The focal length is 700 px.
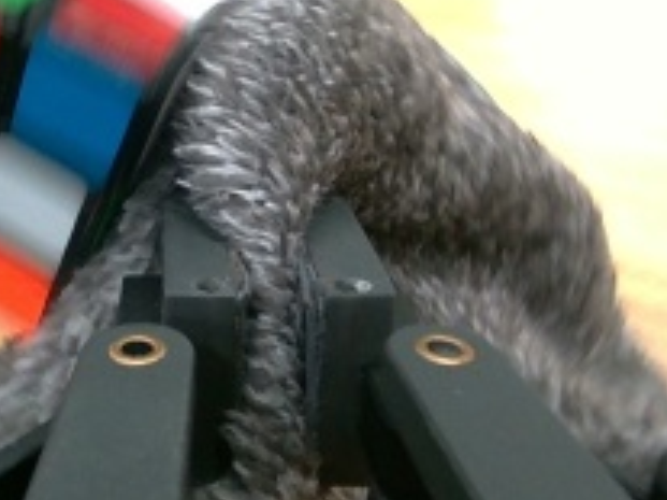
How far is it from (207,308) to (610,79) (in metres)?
0.29

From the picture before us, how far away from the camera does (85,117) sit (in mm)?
85

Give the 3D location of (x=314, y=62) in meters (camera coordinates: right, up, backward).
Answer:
(-0.003, 0.027, -0.100)

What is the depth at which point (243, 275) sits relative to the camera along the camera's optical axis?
0.272 ft

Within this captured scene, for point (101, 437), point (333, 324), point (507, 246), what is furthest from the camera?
point (507, 246)

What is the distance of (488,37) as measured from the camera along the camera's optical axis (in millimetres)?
374

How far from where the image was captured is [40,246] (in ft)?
0.33

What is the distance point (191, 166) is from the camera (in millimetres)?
90

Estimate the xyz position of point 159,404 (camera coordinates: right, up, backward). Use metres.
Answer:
(-0.016, -0.014, -0.062)

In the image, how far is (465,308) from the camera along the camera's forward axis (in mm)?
126

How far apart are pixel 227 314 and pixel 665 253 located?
198 mm

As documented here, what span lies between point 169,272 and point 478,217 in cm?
7.0

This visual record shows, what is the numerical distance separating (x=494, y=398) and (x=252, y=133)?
0.04 m

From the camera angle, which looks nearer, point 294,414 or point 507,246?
point 294,414

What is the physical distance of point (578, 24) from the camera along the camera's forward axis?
36.5cm

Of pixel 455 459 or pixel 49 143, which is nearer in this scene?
pixel 455 459

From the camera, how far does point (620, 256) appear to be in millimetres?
242

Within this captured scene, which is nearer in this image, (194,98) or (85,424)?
(85,424)

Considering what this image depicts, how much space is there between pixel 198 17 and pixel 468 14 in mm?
336

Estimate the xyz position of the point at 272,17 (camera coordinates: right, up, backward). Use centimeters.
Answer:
(-0.9, 3.4, -10.1)

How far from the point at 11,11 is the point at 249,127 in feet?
0.11

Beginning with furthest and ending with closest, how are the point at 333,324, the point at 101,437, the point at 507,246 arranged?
the point at 507,246 > the point at 333,324 > the point at 101,437

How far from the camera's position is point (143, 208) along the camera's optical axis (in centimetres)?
9.3
